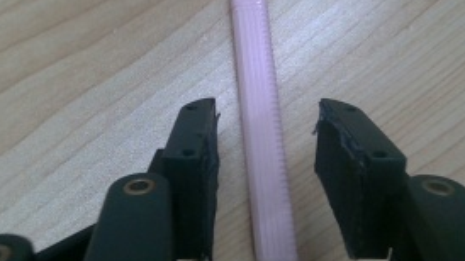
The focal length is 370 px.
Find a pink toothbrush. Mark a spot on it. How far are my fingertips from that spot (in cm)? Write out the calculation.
Where the fingertips would meet: at (277, 142), depth ≈ 11.2 cm
Pink toothbrush: at (272, 224), depth ≈ 11.5 cm
Forward = object depth − fingertip depth = 11.5 − 11.2 = 0.3 cm
Right of the fingertips ≈ -0.1 cm
Down from the fingertips ≈ 2.6 cm
Straight-line distance = √(forward² + right² + down²) = √(0.3² + (-0.1)² + 2.6²) = 2.6 cm
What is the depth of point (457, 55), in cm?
13.6
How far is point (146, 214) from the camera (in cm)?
6.5
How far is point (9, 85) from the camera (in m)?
0.12
